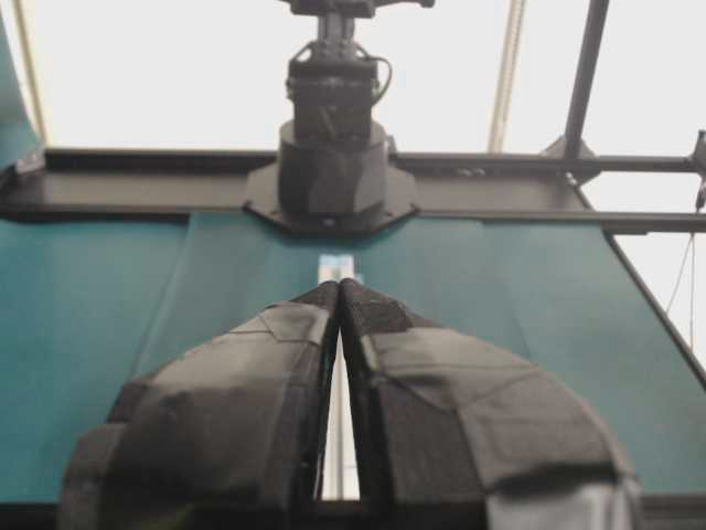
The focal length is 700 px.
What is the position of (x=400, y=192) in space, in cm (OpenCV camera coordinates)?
(6.5, -7.3, 75.6)

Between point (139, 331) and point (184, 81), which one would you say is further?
point (184, 81)

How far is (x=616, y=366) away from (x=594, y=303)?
0.286ft

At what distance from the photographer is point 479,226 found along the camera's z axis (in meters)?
0.712

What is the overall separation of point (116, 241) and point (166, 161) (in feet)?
0.685

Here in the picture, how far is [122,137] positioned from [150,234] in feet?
3.160

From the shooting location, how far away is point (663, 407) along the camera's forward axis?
1.613ft

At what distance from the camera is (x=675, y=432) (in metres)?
0.472

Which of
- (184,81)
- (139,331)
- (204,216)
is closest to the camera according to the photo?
(139,331)

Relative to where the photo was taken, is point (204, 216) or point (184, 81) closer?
point (204, 216)

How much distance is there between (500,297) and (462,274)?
0.046 meters

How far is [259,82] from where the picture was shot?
1.497 m

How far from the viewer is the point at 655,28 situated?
1419mm

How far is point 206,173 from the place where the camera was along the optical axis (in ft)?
2.795

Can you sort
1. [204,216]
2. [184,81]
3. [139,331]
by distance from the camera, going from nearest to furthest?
[139,331], [204,216], [184,81]

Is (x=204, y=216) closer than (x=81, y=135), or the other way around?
(x=204, y=216)

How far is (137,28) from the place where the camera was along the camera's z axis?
1.457 meters

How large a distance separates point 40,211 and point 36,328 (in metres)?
0.204

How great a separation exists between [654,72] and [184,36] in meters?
0.984

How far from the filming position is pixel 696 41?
1425mm

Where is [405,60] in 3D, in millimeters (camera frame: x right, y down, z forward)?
(139, -427, 1496)

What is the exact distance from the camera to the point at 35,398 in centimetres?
49.2

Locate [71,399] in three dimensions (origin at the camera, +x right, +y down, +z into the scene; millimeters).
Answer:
(-188, 97, 491)
